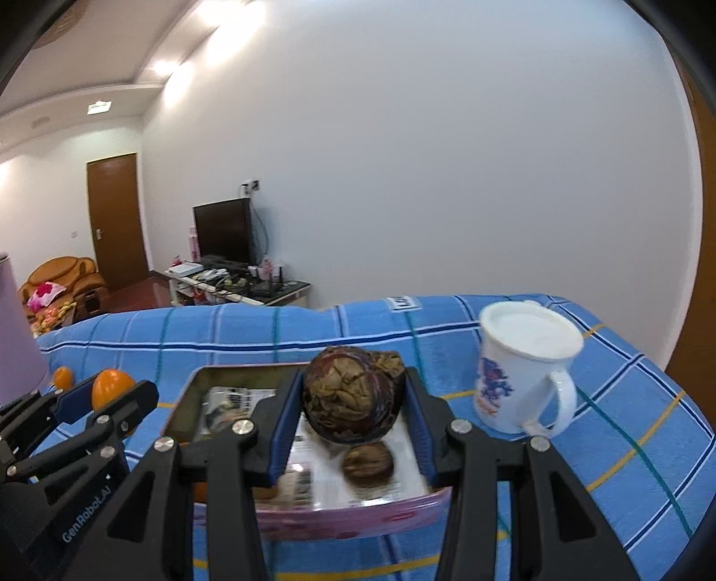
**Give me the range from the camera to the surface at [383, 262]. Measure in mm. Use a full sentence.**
The range from the camera to the surface at [383, 262] is 1317 mm.

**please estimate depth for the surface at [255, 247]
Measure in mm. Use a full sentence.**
Relative to the camera, the surface at [255, 247] sits at a depth of 1722 mm.

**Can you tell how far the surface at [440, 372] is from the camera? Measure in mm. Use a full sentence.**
From the viewpoint of this photo, the surface at [440, 372] is 279 mm away.

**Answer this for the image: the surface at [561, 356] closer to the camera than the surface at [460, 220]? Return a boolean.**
True

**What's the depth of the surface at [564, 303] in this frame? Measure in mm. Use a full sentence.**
In this image, the depth of the surface at [564, 303] is roughly 314 mm.

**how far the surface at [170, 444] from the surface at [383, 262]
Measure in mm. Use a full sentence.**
The surface at [170, 444] and the surface at [383, 262] sit about 1299 mm from each other.

